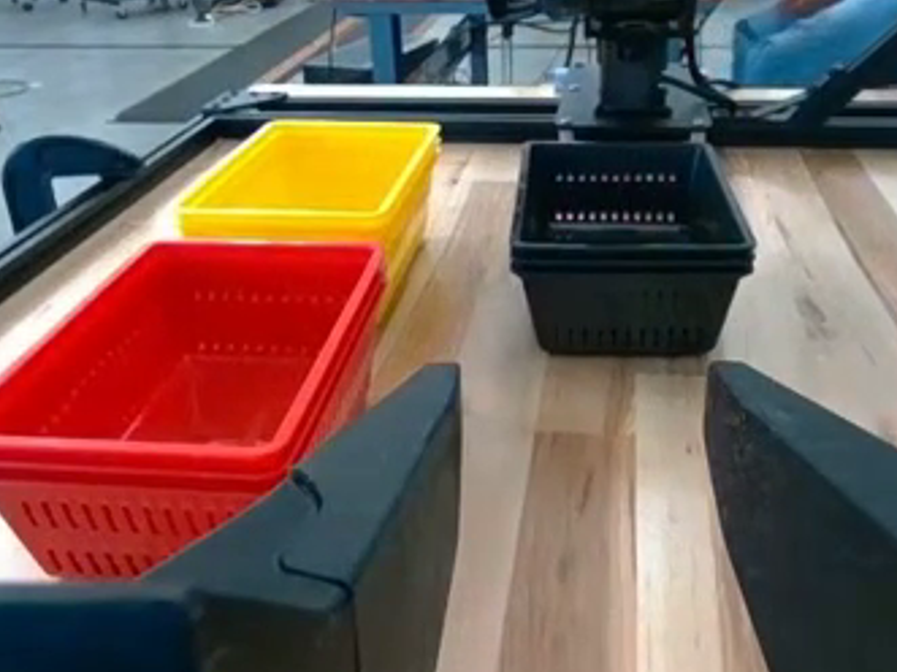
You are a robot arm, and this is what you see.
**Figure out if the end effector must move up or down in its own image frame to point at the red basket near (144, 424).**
Down

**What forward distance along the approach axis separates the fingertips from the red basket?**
22.9 cm

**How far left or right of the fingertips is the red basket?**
Left: 16.9 cm

